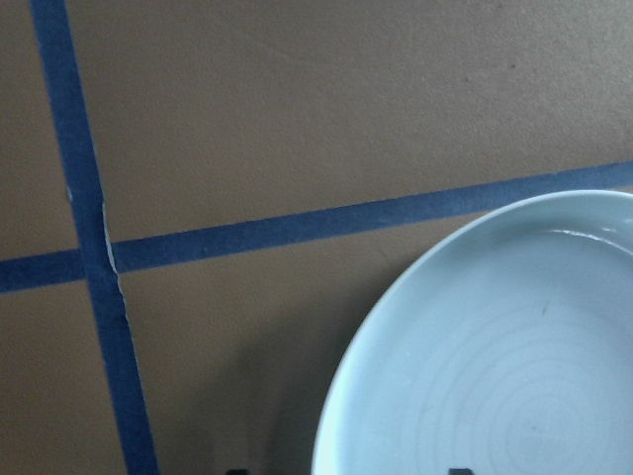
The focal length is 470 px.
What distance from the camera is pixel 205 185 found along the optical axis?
0.511 ft

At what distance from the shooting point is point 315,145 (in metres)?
0.161

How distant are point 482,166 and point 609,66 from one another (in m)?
0.066

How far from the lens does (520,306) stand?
6.95 inches

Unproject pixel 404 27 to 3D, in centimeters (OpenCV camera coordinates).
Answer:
(3.1, -7.7, 16.4)

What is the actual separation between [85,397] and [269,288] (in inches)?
2.76

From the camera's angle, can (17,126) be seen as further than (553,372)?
No

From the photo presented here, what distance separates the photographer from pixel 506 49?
172 mm

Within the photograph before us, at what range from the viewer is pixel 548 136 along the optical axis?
177 millimetres

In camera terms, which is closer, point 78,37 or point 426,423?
point 78,37

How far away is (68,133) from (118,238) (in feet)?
0.120

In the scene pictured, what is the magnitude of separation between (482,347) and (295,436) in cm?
7.7

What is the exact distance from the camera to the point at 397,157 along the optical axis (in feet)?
0.548

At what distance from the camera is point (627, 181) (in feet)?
0.606

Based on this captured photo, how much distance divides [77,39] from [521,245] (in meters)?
0.167

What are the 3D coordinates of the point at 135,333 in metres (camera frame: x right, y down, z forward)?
(-0.060, 0.029, 0.155)

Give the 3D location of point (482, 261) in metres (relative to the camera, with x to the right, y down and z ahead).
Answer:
(0.061, 0.006, 0.171)

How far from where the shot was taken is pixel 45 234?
5.83 inches

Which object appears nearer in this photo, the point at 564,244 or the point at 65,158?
the point at 65,158

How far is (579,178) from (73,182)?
18.3 cm

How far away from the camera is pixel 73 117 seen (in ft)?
0.484
